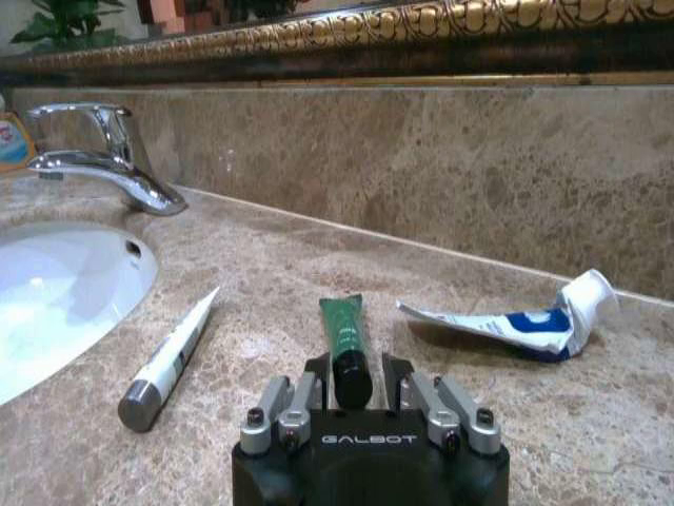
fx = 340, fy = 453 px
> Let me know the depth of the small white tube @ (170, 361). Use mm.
238 millimeters
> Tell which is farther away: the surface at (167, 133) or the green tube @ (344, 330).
the surface at (167, 133)
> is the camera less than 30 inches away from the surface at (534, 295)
yes
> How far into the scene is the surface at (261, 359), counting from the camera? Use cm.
26.1 centimeters
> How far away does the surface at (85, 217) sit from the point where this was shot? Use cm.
58.7 centimeters
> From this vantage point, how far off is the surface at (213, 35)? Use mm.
455 millimeters
